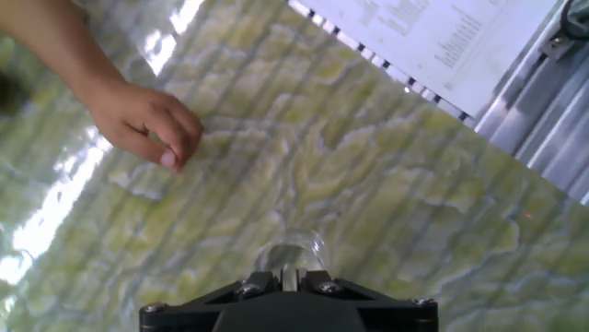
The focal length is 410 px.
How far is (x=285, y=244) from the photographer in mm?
556

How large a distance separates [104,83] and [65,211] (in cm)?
23.6

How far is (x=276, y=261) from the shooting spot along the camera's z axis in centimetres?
55.2

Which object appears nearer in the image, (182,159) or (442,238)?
(182,159)

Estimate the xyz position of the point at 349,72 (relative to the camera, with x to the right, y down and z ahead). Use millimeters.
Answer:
(71, -123, 571)

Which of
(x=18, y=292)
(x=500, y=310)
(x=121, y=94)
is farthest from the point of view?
(x=18, y=292)

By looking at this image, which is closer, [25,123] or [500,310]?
[500,310]

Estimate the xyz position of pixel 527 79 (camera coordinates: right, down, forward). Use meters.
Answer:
(0.307, -0.110, 0.557)

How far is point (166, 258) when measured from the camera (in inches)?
22.19

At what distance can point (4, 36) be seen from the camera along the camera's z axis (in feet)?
1.99

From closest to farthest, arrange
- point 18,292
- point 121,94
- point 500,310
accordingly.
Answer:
point 121,94
point 500,310
point 18,292

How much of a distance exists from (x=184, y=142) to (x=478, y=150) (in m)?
0.38

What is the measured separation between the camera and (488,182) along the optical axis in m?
0.55

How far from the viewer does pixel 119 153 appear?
0.58 metres

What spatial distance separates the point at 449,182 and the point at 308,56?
254mm

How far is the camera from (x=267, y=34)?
583 mm

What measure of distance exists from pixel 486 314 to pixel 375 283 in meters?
0.14

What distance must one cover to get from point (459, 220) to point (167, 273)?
1.293ft

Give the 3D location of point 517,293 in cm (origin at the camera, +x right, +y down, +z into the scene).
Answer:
(28.2, 16.8, 53.5)

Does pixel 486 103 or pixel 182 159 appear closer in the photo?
pixel 182 159

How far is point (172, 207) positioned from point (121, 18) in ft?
0.92

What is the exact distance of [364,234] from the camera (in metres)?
0.55

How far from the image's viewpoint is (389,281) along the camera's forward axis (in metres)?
0.55
